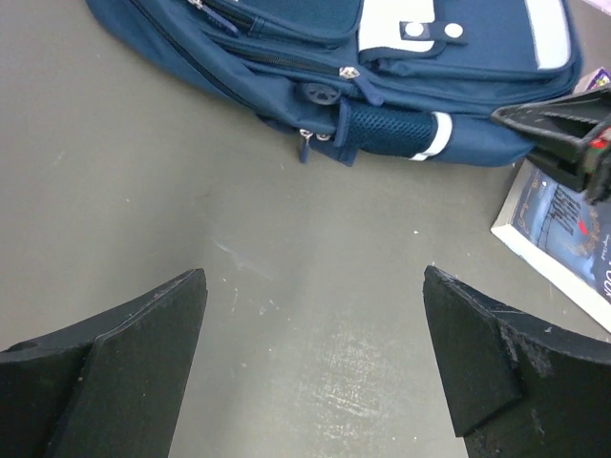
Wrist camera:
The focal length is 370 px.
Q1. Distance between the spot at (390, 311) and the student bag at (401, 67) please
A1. Best guess: 8.3 inches.

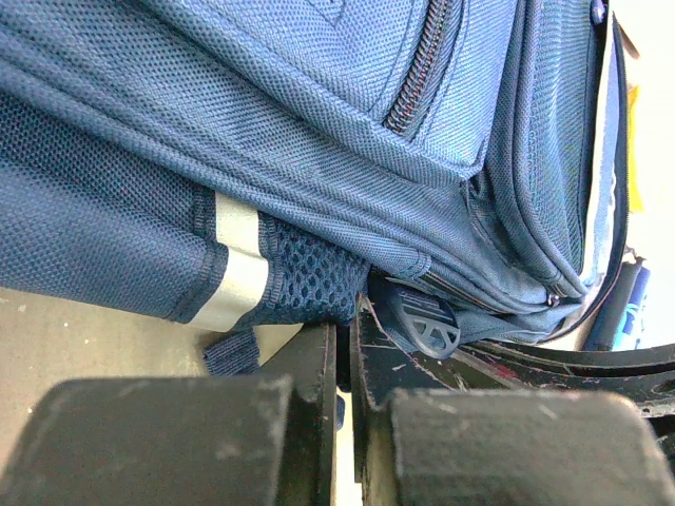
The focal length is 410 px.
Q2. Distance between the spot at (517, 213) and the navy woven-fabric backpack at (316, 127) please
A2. Best guess: 3.2 inches.

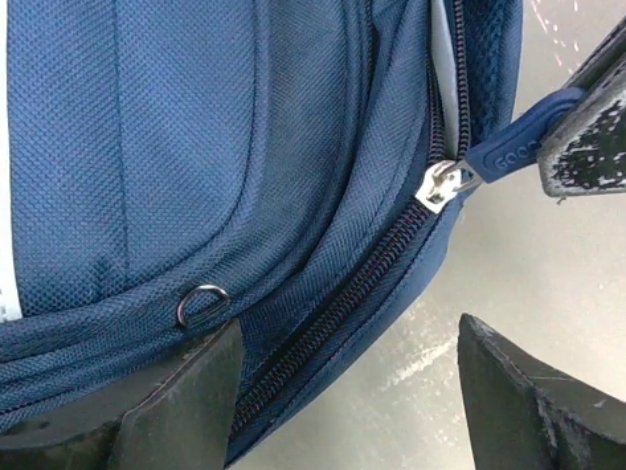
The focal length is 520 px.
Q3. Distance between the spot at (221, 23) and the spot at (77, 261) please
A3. Best guess: 2.6 inches.

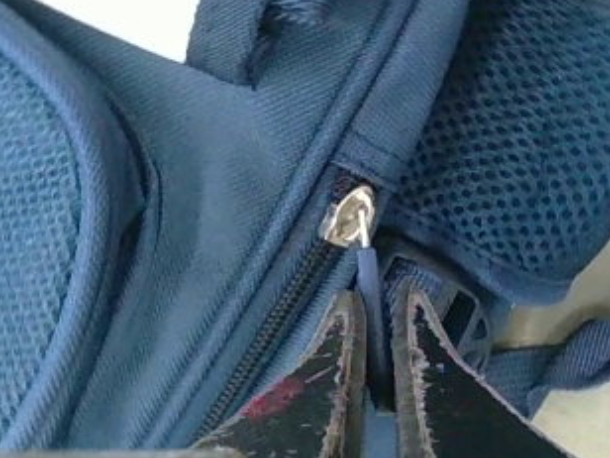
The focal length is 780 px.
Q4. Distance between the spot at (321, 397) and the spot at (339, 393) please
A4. Best guess: 0.1 inches.

